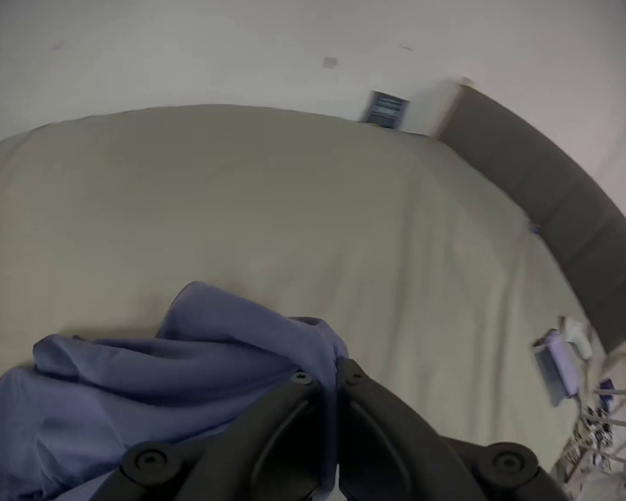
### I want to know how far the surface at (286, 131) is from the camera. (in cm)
64.9 centimetres

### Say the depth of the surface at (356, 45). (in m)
0.716 metres

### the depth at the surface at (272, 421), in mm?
62 millimetres

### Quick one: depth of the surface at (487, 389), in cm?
27.7 centimetres

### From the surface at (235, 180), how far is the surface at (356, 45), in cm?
76.4 centimetres

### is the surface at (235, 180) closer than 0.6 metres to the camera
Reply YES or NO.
YES

